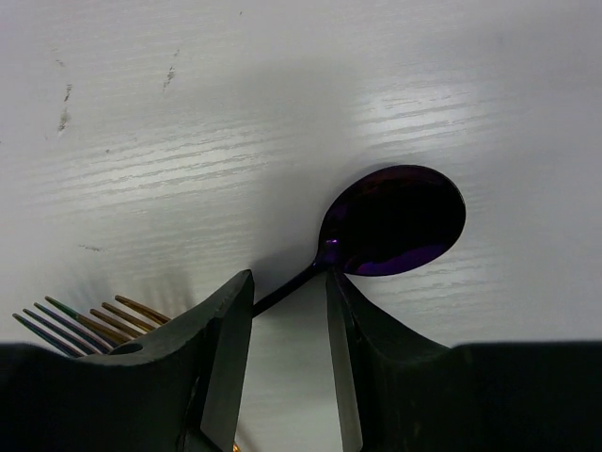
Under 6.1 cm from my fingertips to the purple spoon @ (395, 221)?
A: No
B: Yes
B
